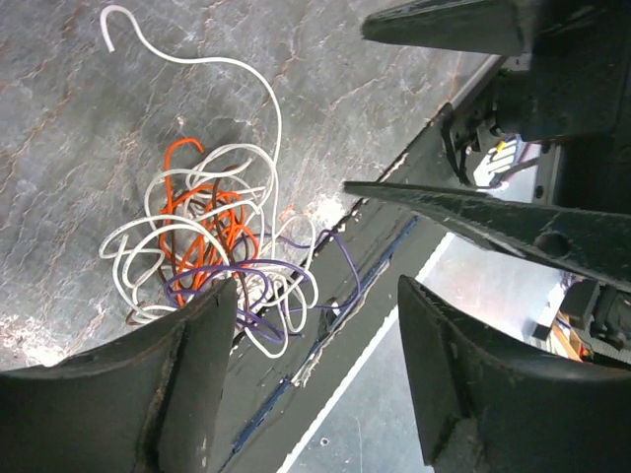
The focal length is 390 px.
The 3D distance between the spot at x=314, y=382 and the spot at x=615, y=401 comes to 28 cm.
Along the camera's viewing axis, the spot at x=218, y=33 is 20 cm out.
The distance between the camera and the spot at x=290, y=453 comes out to 30 cm.
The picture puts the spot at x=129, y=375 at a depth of 7 cm.
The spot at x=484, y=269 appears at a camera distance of 49 cm.
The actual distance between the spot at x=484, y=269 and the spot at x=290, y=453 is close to 32 cm.
